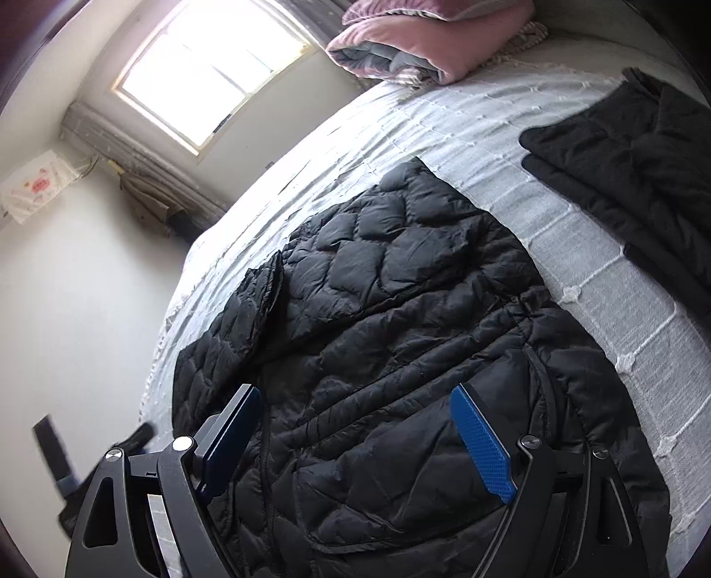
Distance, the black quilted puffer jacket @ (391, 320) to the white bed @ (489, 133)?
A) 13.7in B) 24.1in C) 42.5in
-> A
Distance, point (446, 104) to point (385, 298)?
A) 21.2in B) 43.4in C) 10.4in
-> A
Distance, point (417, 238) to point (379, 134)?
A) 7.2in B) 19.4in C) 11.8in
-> B
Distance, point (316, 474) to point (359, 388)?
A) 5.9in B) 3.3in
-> B
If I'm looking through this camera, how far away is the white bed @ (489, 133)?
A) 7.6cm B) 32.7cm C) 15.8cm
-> B
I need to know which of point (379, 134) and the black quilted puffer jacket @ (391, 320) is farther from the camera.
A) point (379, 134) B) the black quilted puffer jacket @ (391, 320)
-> A
